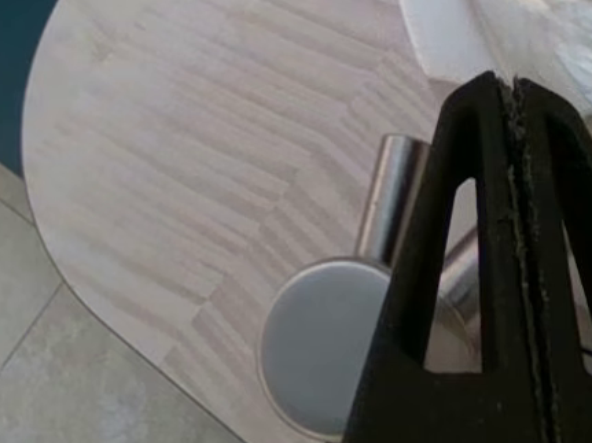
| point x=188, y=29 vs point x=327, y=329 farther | Point x=188, y=29 |
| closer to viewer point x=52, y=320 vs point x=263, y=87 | Point x=263, y=87 |
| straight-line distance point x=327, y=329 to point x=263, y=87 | 33.0 cm |
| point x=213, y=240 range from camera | 43.2 cm |
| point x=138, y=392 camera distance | 122.2 cm |
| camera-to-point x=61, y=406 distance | 126.6 cm |
